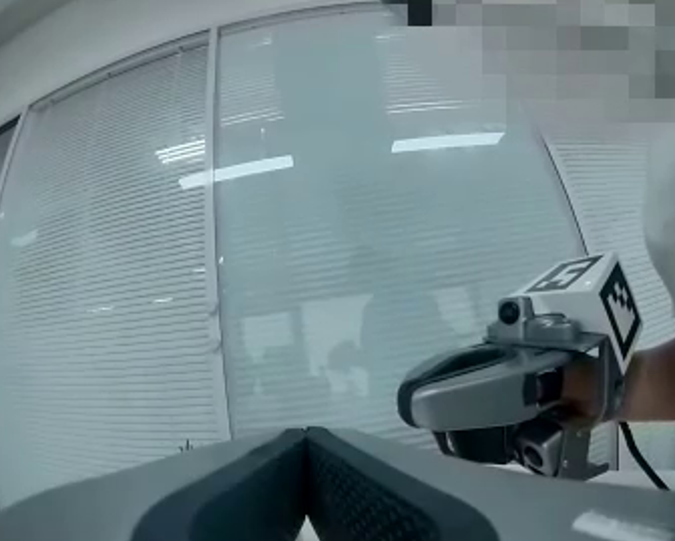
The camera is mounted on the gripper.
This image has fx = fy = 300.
> Could you estimate how far the spot at 356,65 is from the camera?
Roughly 97.1 cm.
> How far is the spot at 553,41 from where the picture was taken?
Somewhere near 104.2 cm.
> Estimate the real-world distance between the spot at 147,318 and the spot at 553,41.
Around 194.9 cm, point to point.
> how far away is the spot at 109,409 from the camera in this shot
69.1 cm.
> Distance from camera to the spot at 147,318: does it exceed 200 cm?
Nope.
